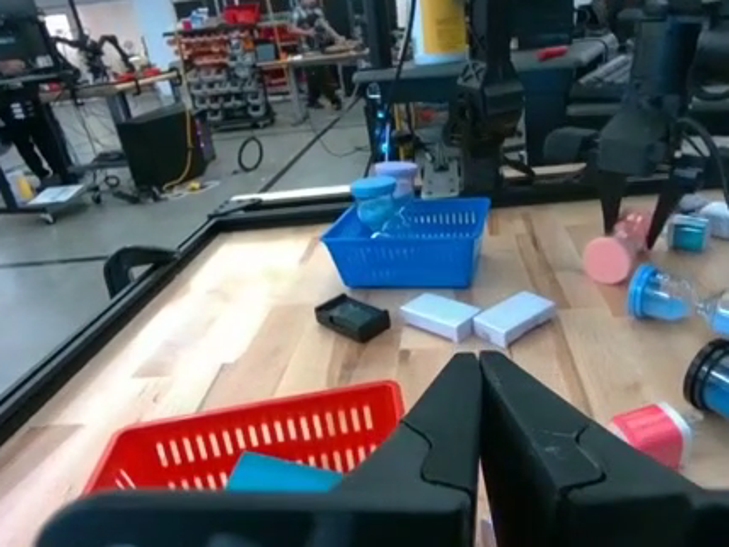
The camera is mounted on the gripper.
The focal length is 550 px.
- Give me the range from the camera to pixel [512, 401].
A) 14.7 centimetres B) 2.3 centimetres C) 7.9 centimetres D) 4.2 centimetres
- C)
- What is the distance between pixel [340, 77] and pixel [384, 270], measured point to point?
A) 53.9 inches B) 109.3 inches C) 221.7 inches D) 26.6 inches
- C)
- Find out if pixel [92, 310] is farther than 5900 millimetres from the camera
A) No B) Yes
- A)
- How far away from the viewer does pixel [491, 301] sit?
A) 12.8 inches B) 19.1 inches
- B)
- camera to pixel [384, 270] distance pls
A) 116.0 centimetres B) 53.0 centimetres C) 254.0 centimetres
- B)
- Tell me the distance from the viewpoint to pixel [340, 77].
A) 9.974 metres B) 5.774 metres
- B)
